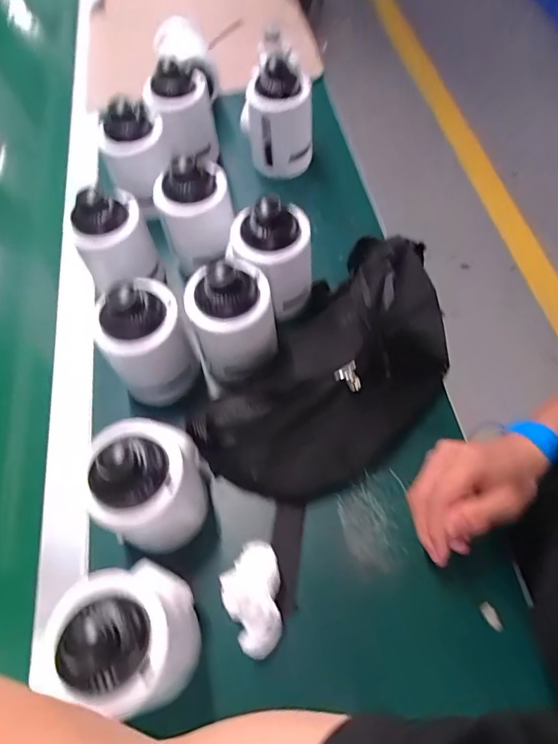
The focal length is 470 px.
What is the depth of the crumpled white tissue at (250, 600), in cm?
35.4
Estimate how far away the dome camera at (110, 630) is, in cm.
30.2
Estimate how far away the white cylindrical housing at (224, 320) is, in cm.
42.5
